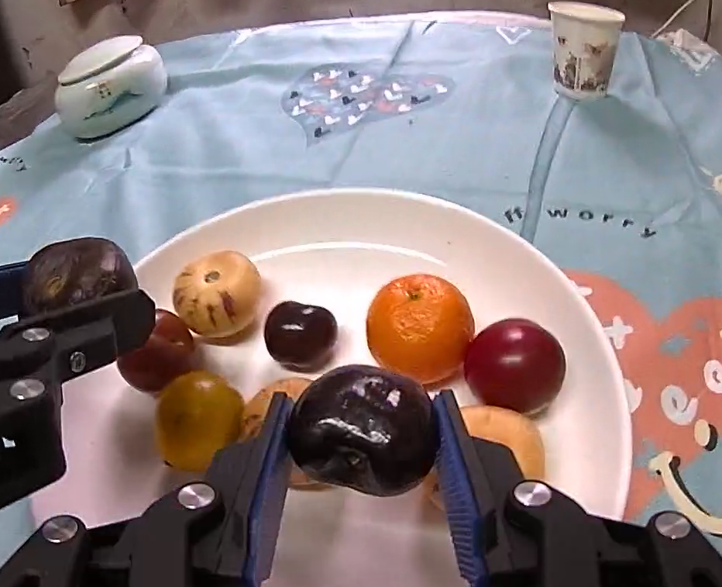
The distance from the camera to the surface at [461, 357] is 189 mm.
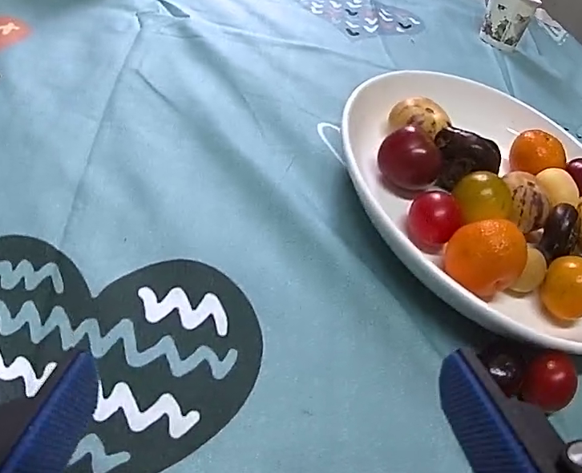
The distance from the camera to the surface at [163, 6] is 421 mm.
